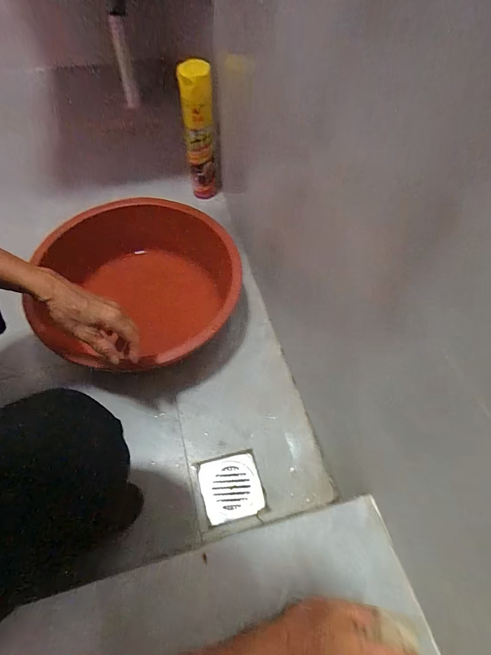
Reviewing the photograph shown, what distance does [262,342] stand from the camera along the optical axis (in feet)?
2.16

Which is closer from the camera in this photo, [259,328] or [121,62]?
[259,328]

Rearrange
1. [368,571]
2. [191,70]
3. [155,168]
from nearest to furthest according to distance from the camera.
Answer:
1. [368,571]
2. [191,70]
3. [155,168]

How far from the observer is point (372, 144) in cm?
66.1

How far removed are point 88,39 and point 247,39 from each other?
623mm

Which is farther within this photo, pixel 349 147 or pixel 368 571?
pixel 349 147

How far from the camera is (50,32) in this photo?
0.96 metres

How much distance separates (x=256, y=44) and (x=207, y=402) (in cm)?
62.0

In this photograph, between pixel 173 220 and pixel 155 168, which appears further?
pixel 155 168

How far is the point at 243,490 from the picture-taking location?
20.92 inches

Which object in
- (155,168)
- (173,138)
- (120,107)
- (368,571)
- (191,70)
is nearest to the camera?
(368,571)

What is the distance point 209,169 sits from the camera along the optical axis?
2.734 feet

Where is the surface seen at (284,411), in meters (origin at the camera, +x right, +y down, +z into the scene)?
(0.072, 0.159, 0.586)

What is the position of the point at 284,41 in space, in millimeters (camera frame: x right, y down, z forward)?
(57, -425, 525)

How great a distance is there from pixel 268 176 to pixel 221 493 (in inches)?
28.11

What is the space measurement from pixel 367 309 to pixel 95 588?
96.5 cm

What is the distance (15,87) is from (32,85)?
65 millimetres

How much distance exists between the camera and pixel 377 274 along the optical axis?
0.96 m

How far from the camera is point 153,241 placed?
2.457 ft

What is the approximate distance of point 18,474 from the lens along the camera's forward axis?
0.44 m

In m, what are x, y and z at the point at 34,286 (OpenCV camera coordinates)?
(-0.234, -0.042, 0.355)

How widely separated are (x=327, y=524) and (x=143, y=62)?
0.97 meters

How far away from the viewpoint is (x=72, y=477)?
476mm
